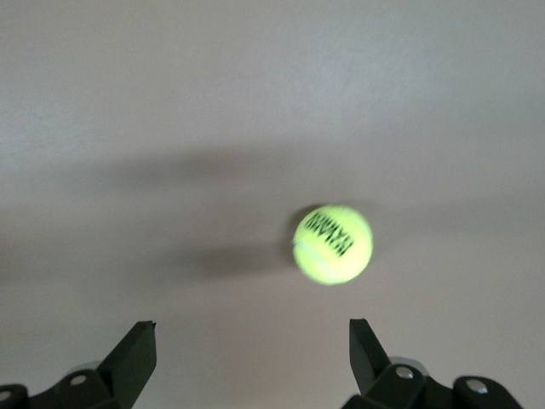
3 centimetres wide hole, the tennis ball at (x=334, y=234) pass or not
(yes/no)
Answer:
no
